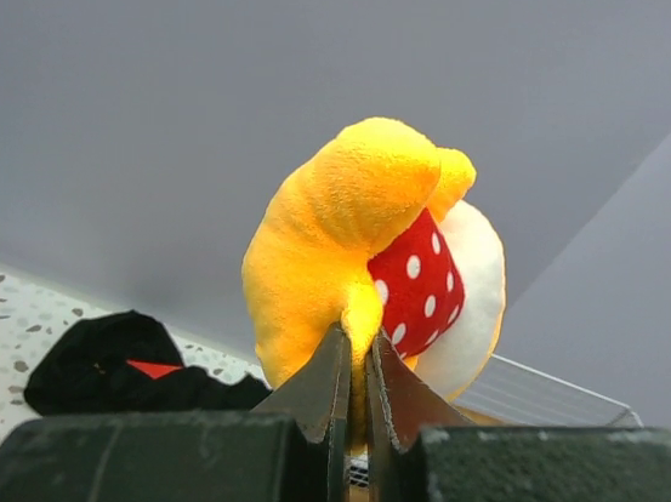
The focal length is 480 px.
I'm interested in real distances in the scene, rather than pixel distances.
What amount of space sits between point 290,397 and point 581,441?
0.197 ft

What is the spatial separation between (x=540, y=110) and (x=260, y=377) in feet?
2.080

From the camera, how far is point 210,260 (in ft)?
2.610

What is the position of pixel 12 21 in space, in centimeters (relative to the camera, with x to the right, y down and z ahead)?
(-39.9, -28.5, 62.0)

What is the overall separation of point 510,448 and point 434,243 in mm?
143

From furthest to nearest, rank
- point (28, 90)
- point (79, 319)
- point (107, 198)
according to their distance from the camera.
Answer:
point (79, 319) → point (107, 198) → point (28, 90)

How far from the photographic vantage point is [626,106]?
0.607 m

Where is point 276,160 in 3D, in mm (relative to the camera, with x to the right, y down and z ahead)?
(-84, -129, 693)

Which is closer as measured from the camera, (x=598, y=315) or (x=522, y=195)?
(x=522, y=195)

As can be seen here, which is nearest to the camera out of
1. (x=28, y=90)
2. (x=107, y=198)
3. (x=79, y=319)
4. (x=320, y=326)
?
(x=320, y=326)

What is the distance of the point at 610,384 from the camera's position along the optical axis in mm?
892

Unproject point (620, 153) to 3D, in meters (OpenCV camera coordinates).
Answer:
(0.397, -0.136, 0.642)

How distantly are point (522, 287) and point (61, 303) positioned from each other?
0.768 metres

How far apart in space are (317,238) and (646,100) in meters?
0.648

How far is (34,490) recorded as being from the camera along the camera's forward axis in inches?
1.23

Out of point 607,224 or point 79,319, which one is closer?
point 607,224

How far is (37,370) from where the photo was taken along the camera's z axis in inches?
27.36

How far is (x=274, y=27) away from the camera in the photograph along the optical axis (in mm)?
596

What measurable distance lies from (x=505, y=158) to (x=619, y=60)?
0.585ft

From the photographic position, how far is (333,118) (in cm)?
65.2

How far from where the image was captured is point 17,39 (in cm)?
63.1

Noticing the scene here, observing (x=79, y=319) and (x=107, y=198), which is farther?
(x=79, y=319)

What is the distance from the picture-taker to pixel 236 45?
61.2cm
